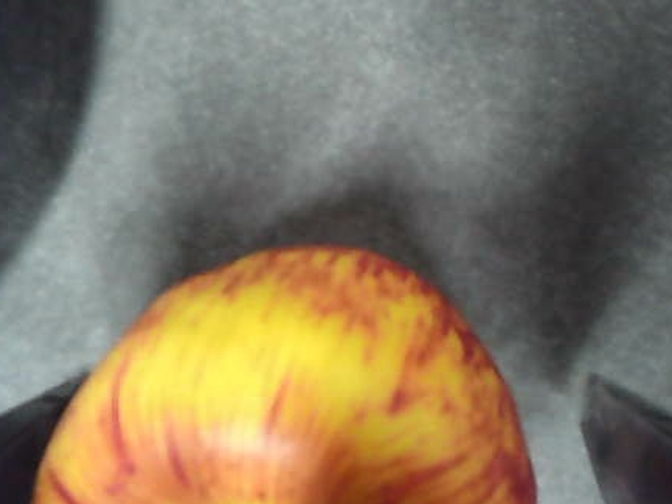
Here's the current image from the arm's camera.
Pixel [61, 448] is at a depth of 0.09 m.
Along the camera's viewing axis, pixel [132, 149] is 0.14 m out.
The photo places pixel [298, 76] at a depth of 0.13 m.
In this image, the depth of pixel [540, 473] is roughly 0.14 m.
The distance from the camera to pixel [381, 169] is 0.14 m.
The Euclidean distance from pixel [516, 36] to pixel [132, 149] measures 0.08 m.
